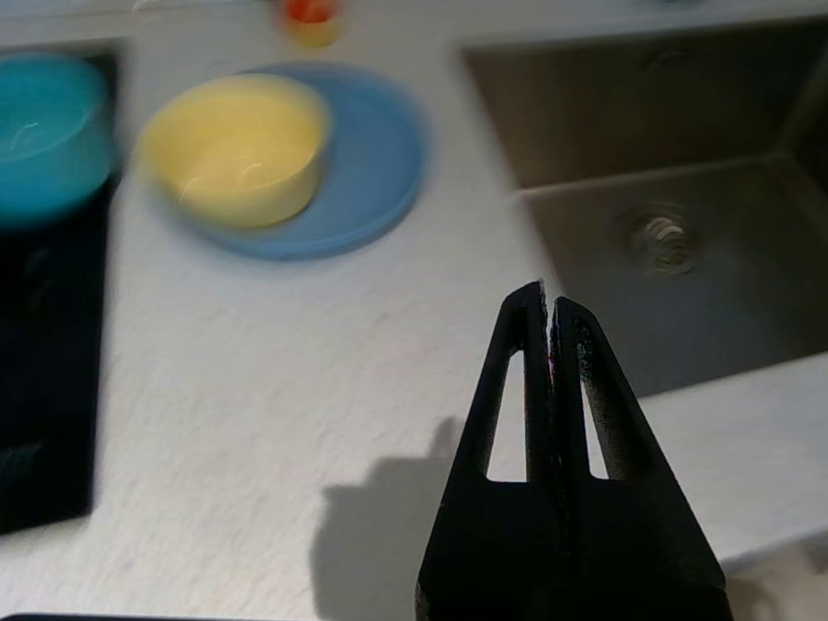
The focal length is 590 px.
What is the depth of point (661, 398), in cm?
36.5
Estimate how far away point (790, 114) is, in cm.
76.4
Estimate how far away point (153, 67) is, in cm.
51.1
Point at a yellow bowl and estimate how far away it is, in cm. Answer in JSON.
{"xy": [234, 138], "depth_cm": 43.7}
